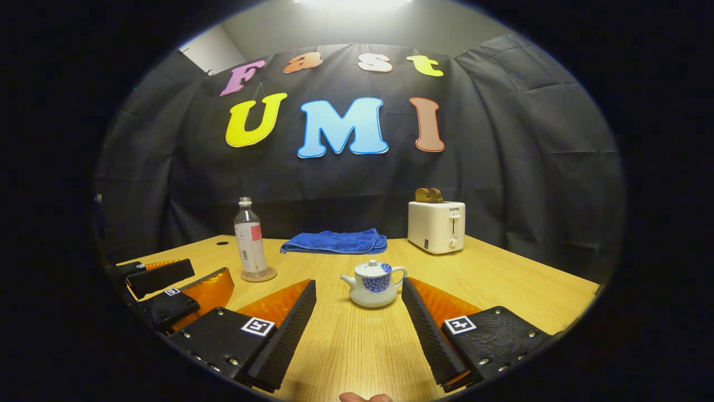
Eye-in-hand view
the surface at column 375, row 81 z distance from camera - 64 centimeters.
distance the surface at column 368, row 202 to the surface at column 385, row 305 - 47 centimeters.
the surface at column 492, row 159 depth from viewpoint - 60 centimeters.
the surface at column 368, row 202 distance from lens - 68 centimeters.
the surface at column 385, row 305 depth estimate - 25 centimeters.
